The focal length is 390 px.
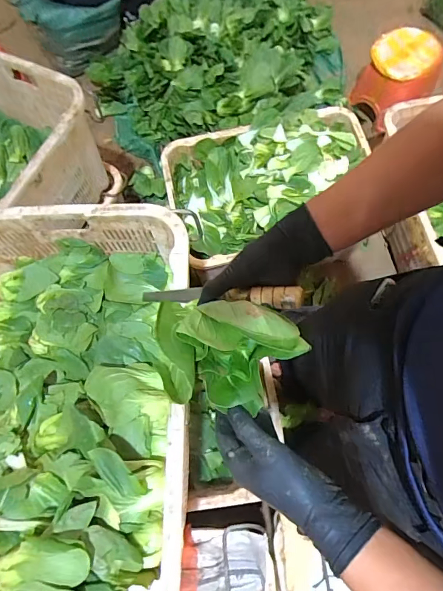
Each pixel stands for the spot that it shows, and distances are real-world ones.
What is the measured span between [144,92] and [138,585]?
6.026ft

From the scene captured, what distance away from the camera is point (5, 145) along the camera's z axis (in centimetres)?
129.3

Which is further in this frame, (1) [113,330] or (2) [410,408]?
(1) [113,330]

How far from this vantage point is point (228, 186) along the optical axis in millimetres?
1391

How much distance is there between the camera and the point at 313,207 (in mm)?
380

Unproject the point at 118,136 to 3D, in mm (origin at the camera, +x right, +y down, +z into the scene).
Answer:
(-529, -814, 1973)

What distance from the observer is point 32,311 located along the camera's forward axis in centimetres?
82.0

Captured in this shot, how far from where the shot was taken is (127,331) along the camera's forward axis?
2.503 ft

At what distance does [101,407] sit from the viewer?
66.9cm

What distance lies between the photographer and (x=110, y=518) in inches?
22.40

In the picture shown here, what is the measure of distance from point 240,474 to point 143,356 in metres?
0.45

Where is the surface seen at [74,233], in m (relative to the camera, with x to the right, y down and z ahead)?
(-0.293, -0.124, 0.769)

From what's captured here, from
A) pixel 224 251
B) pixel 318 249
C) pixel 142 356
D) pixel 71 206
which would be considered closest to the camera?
pixel 318 249

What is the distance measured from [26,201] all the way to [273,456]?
0.95 metres

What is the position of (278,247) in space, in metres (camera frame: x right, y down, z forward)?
(0.059, -0.050, 0.400)

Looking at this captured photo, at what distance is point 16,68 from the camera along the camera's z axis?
1.11 m

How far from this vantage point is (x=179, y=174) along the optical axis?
1.52m

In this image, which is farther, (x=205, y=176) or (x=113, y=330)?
(x=205, y=176)

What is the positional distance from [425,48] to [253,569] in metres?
1.94

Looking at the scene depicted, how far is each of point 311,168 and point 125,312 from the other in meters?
0.81

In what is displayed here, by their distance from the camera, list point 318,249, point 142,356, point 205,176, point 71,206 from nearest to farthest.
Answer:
1. point 318,249
2. point 71,206
3. point 142,356
4. point 205,176

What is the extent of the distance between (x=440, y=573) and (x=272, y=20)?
2301mm

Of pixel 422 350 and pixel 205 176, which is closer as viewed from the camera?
pixel 422 350
